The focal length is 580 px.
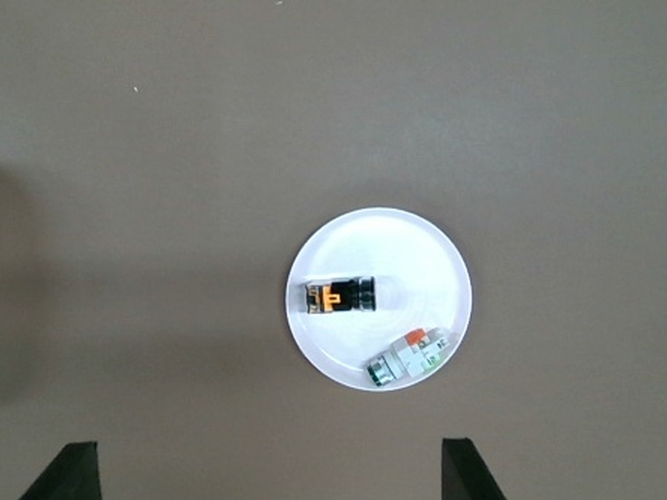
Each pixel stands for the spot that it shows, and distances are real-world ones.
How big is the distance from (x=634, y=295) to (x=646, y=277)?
22mm

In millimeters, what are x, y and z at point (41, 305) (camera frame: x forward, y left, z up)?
(593, 305, -58)

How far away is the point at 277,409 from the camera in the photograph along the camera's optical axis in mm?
609

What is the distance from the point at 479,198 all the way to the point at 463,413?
223mm

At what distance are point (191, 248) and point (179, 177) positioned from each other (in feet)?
0.24

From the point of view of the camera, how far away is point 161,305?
59.6 centimetres

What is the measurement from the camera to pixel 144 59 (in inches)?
22.50

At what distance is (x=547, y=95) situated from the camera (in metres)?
0.58

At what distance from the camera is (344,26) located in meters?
0.57

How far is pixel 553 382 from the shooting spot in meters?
0.61

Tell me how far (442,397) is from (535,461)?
0.12 meters

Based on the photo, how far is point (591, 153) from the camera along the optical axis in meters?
0.59

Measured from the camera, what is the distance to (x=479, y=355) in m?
0.61

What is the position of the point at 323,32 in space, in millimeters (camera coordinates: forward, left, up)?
(572, 10, 216)

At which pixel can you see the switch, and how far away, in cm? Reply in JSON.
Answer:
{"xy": [409, 355], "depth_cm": 57.6}
